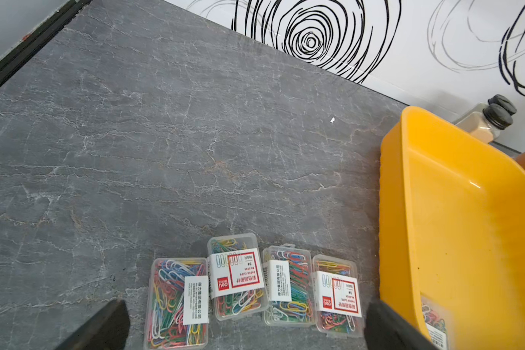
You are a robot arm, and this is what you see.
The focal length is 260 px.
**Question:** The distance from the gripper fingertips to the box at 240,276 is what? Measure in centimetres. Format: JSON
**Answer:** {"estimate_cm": 15.7}

